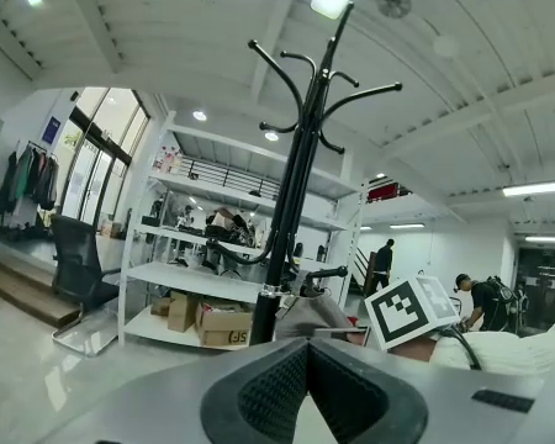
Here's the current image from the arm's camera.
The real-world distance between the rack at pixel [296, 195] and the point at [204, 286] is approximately 1.35 meters.
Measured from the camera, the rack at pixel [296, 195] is 0.37 meters away.
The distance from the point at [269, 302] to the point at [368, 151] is 2.74 meters.
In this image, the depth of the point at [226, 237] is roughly 1.71 meters.
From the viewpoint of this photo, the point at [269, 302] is 0.34 meters away.
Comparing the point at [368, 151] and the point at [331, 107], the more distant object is the point at [368, 151].
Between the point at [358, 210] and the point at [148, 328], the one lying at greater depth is the point at [358, 210].
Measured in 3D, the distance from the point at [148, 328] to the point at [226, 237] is 1.03 meters.
